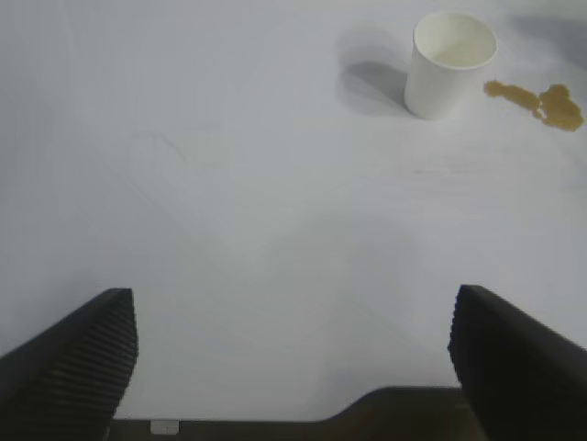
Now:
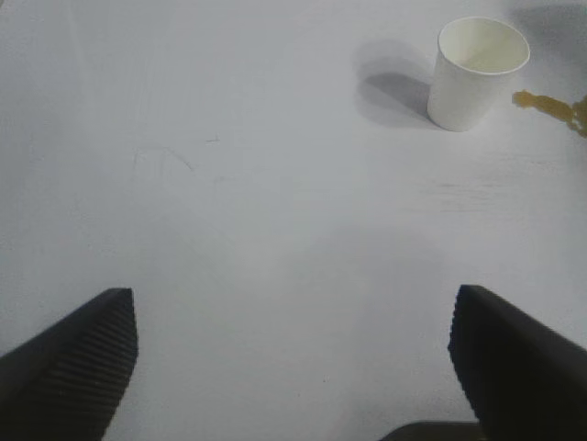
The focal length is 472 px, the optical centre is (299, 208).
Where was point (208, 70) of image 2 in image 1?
[195, 58]
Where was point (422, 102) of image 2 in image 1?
[399, 91]
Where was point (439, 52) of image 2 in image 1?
[414, 47]
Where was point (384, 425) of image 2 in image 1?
[357, 390]
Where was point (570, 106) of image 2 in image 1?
[537, 95]
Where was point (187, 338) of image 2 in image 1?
[179, 314]
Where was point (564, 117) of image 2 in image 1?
[530, 106]
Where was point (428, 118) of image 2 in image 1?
[405, 107]
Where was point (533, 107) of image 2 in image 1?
[502, 97]
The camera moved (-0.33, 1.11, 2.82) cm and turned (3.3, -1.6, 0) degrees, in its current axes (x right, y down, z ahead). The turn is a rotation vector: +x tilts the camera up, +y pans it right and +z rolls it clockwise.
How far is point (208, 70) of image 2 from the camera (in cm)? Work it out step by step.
Same point in image 1: (195, 58)
Lens distortion: small
Without the rotation = (195, 58) rotated by (-3.3, 1.6, 0) degrees = (210, 88)
Disparity in y = 88 - 70 = 18 px
Pixels from centre = 88 - 208 = -120 px
Depth = (focal length * move down - pixels from centre * move ahead) / disparity = (472 * 1.11 - (-120) * 2.82) / 18 = (523.92 - (-338.4)) / 18 = 862.32 / 18 = 47.9 cm
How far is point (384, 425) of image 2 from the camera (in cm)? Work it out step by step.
Same point in image 1: (357, 390)
Lens distortion: small
Without the rotation = (357, 390) rotated by (-3.3, 1.6, 0) degrees = (372, 423)
Disparity in x = 372 - 384 = -12 px
Pixels from centre = 372 - 299 = 73 px
Depth = (focal length * move right - pixels from centre * move ahead) / disparity = (472 * (-0.33) - 73 * 2.82) / (-12) = (-155.76 - 205.86) / (-12) = -361.62 / (-12) = 30.1 cm
